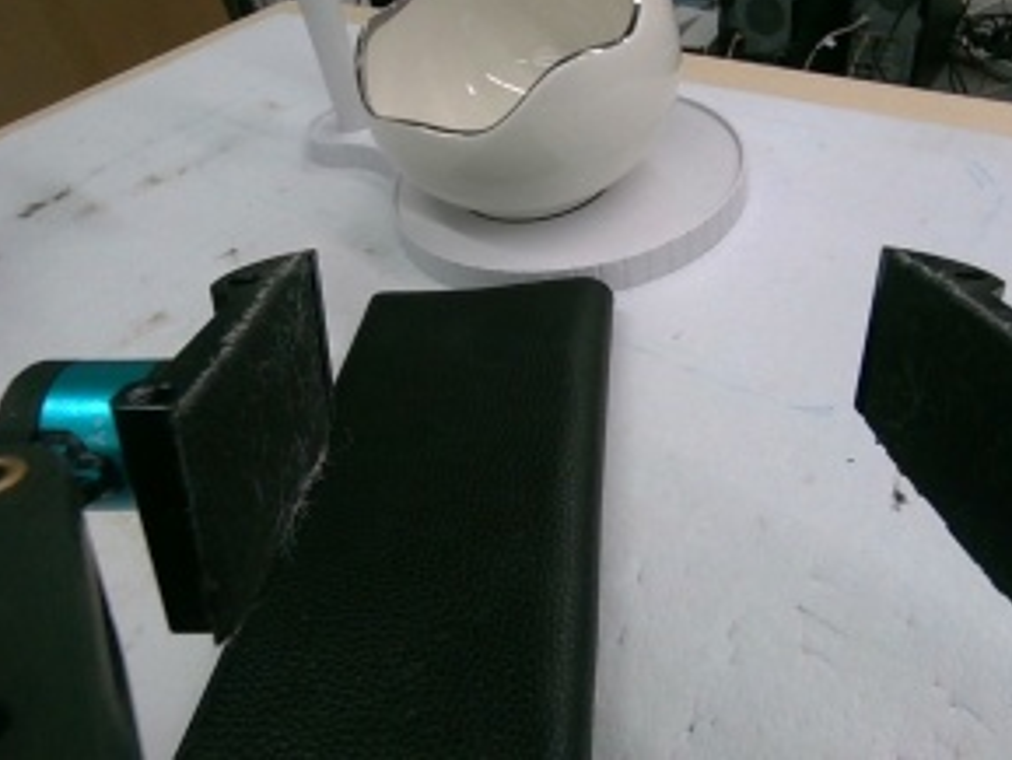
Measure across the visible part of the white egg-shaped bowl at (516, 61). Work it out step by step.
Real span: about 12.6 cm
Edges: (370, 113), (676, 37)
Apparent span = sqrt((676 - 370)^2 + (113 - 37)^2) = 315 px
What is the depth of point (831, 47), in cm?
154.4
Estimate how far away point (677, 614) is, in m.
0.202
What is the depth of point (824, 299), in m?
0.284
